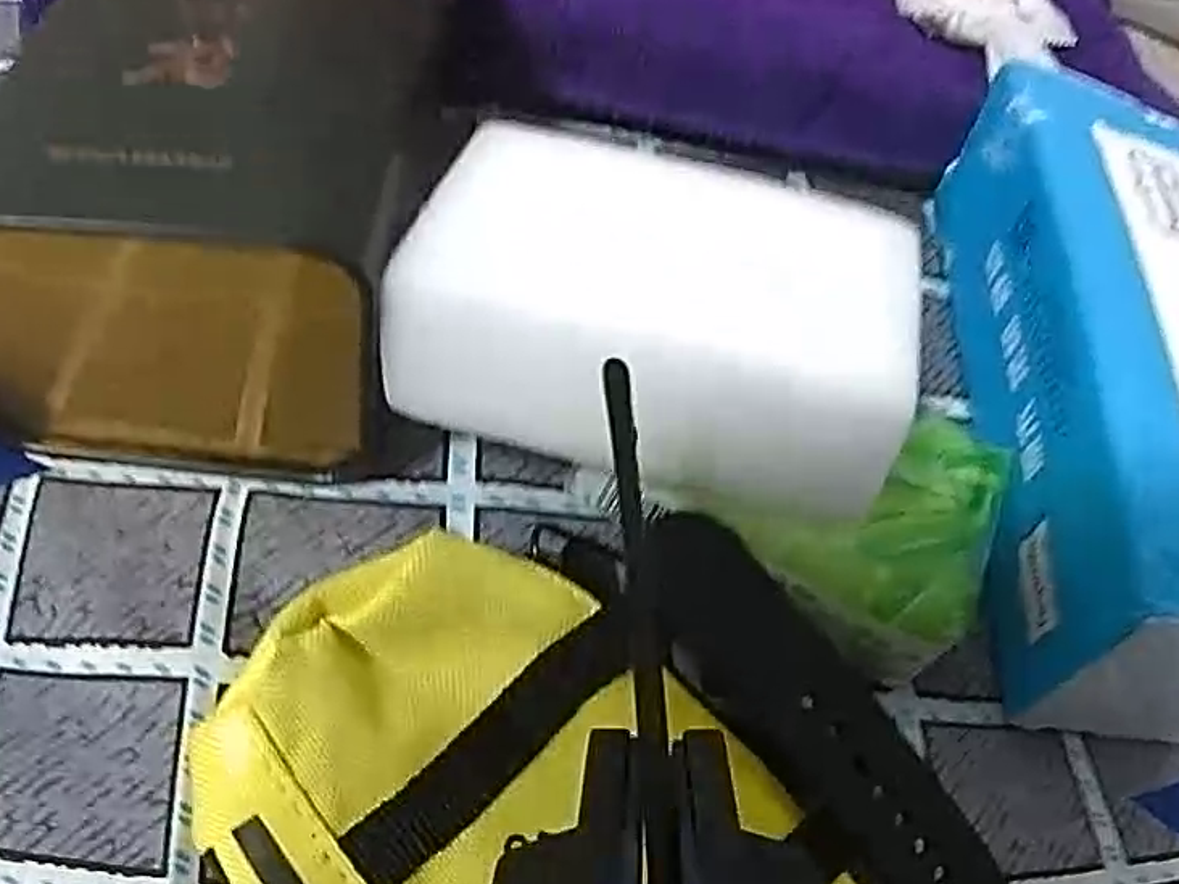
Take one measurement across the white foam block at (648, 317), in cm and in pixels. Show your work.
Actual size ≈ 7.9 cm
Opposite edges: (394, 257), (917, 381)
Size in the image = √((917 - 394)² + (381 - 257)²) = 537 px
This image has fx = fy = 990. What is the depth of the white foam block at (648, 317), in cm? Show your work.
Distance from the camera = focal length · actual size / size in the image = 990 · 7.9 / 537 = 14.6 cm
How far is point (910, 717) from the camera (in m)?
0.185
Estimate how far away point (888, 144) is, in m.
0.251
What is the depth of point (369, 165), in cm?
14.1
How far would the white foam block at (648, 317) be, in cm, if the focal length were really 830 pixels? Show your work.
Distance from the camera = focal length · actual size / size in the image = 830 · 7.9 / 537 = 12.2 cm
